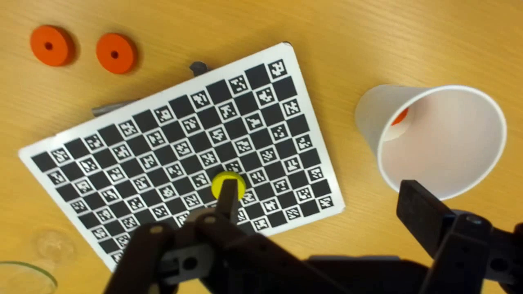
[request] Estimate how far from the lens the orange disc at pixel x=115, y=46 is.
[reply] From the viewpoint of this photo, the orange disc at pixel x=115, y=46 is 28.1 centimeters away.
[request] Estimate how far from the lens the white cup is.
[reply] From the viewpoint of this photo, the white cup is 26.3 centimeters away.
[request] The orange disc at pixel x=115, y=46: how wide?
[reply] The width of the orange disc at pixel x=115, y=46 is 3.7 centimeters.
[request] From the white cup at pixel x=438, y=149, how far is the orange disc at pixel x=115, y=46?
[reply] Measured point to point, the white cup at pixel x=438, y=149 and the orange disc at pixel x=115, y=46 are 30.9 centimeters apart.
